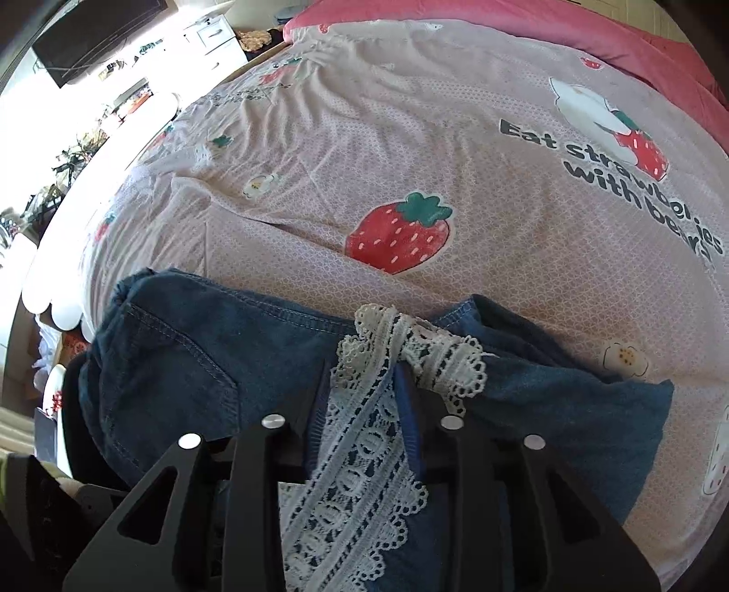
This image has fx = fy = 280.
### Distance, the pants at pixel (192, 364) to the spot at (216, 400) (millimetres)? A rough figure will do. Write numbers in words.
twenty-seven millimetres

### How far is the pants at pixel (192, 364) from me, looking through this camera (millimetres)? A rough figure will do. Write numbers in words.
one hundred thirty-six millimetres

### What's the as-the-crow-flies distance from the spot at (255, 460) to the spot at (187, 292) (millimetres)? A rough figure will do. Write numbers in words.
one hundred twenty-four millimetres

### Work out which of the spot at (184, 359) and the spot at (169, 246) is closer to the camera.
the spot at (184, 359)

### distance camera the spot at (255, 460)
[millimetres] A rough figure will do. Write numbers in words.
sixty millimetres

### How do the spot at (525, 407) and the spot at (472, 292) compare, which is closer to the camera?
the spot at (525, 407)

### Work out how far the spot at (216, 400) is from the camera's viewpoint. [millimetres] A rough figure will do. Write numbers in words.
one hundred twenty-eight millimetres

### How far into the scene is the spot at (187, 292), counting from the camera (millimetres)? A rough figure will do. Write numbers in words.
one hundred forty-five millimetres

